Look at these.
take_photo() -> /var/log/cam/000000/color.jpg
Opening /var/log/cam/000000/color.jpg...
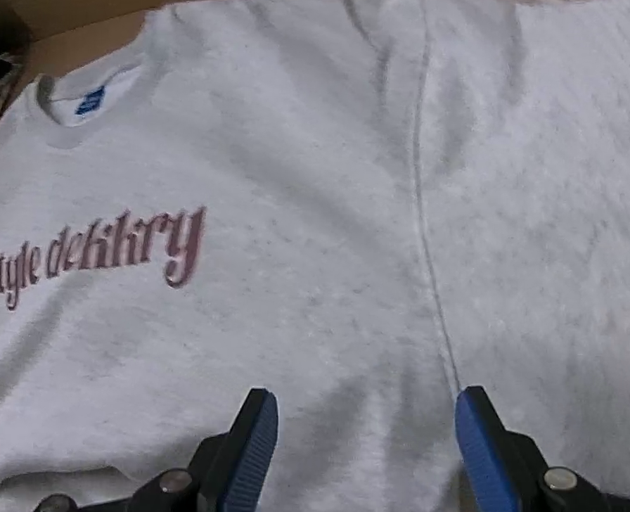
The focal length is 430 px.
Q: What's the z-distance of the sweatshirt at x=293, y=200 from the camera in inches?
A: 8.9
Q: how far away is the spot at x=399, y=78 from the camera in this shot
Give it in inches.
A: 9.0
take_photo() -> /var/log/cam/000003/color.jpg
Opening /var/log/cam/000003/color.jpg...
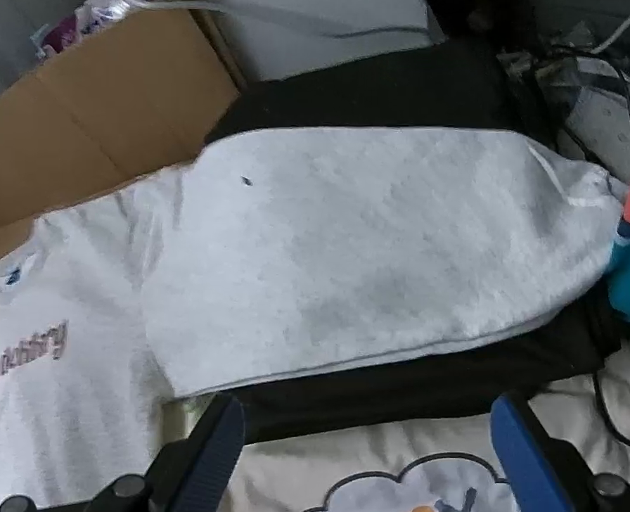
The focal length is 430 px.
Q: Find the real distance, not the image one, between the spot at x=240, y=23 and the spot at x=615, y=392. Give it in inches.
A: 18.3
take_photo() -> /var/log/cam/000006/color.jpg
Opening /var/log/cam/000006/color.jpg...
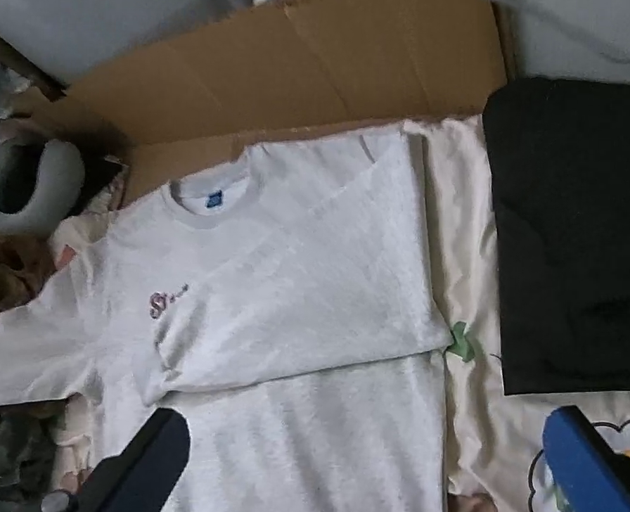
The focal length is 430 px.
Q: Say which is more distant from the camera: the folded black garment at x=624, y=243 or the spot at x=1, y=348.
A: spot at x=1, y=348
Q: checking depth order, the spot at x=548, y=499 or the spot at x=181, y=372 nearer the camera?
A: spot at x=548, y=499
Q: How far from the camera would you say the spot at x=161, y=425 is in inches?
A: 3.9
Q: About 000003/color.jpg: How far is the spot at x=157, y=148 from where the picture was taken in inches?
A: 20.4
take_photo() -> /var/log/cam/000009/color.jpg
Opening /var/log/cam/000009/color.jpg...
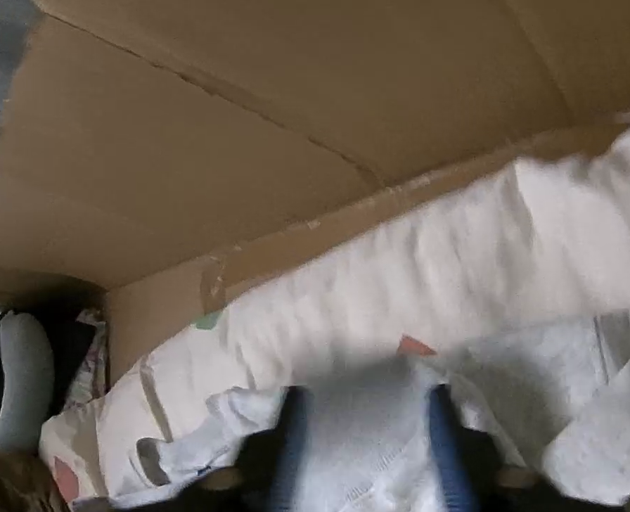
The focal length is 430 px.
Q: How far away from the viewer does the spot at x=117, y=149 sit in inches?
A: 9.2
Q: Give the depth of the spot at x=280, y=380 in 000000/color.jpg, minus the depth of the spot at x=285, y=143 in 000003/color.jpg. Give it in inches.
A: -6.3
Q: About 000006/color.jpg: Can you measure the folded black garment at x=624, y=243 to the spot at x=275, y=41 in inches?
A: 17.7
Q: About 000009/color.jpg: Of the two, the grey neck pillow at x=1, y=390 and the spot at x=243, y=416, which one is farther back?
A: grey neck pillow at x=1, y=390
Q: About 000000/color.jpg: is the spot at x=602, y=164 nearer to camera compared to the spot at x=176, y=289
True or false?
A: true
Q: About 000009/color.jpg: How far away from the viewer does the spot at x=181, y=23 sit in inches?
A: 5.7
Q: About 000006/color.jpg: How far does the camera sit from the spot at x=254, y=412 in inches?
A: 19.7
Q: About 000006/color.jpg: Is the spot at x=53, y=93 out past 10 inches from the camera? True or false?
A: true
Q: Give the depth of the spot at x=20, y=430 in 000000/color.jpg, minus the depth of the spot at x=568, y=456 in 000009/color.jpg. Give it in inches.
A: 5.9
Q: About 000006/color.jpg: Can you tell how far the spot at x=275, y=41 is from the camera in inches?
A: 19.4
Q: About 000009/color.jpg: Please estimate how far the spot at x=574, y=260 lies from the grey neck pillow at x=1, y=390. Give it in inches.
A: 30.3
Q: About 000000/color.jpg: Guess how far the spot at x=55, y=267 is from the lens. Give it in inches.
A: 11.3
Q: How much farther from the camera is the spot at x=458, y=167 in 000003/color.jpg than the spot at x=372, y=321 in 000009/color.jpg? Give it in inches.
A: 2.9
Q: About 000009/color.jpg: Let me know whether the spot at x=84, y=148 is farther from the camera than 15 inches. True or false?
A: false
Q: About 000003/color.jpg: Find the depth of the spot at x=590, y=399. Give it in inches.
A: 10.0
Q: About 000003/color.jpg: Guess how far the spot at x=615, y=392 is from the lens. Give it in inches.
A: 9.9
